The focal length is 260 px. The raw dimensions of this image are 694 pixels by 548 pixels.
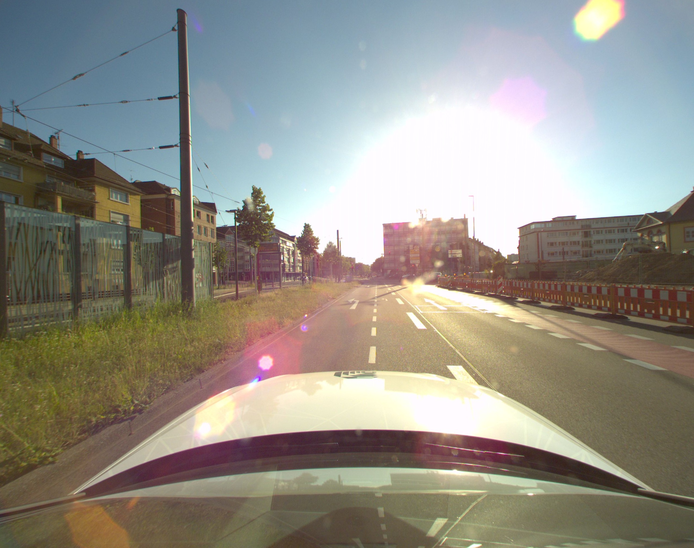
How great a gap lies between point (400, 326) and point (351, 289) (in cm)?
1763

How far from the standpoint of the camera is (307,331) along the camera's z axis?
699 cm

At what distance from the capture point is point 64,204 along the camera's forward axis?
104 ft

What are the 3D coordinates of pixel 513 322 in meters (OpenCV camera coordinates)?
(4.98, 1.51, 7.98)

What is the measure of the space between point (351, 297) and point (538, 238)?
3299 inches

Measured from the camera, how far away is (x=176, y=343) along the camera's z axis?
516 centimetres

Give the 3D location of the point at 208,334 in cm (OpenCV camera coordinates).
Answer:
(-324, 137, 585)

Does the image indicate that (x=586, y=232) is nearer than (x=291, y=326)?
No

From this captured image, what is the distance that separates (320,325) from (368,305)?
520cm

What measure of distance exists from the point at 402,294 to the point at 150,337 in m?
15.6

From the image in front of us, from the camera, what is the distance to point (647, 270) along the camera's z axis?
17.3 m

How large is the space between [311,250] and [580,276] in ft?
85.0

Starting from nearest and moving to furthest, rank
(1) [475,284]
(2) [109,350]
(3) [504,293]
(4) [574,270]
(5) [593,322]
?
(2) [109,350] → (5) [593,322] → (3) [504,293] → (1) [475,284] → (4) [574,270]

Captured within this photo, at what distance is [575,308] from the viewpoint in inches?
424

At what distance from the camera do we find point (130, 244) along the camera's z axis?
7.25 meters

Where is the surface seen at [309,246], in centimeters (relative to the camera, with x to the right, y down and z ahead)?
(-359, -223, 2219)

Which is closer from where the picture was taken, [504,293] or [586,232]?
[504,293]

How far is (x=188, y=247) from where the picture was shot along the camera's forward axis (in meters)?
8.11

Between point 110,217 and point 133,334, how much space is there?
4194 centimetres

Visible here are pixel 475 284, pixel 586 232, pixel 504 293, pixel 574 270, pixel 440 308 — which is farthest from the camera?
pixel 586 232

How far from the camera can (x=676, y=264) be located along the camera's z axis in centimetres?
1602

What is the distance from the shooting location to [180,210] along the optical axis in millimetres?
8064

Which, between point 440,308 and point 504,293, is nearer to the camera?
point 440,308
